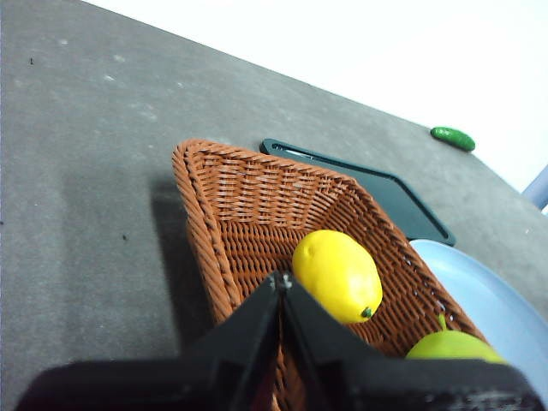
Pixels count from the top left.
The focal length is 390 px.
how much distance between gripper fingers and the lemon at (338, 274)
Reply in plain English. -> Measured from the fingertips, the lemon at (338, 274) is 0.126m away.
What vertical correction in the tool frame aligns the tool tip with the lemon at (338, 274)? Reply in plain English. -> The up/down offset of the lemon at (338, 274) from the tool axis, in gripper coordinates, is 0.058m down.
